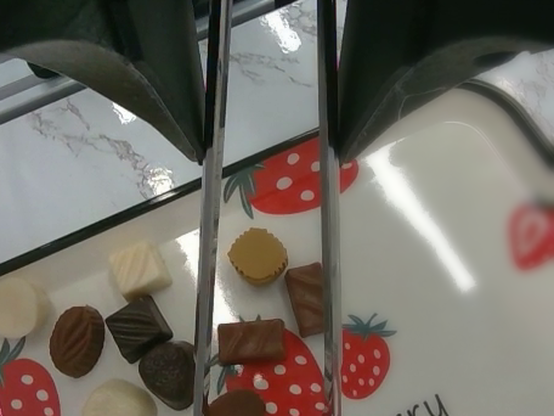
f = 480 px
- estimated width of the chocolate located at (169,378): 1.0 inches
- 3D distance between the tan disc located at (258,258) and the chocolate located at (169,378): 2.9 inches
